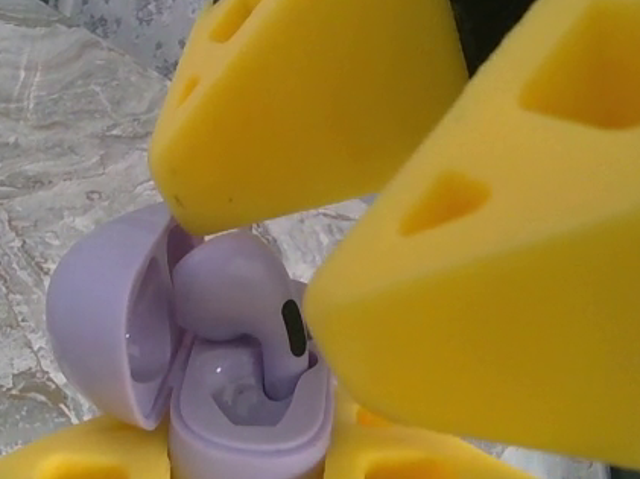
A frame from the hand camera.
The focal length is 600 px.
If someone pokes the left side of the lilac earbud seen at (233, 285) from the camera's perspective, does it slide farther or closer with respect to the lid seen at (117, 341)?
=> farther
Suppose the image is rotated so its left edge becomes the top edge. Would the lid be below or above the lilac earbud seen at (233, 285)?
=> above
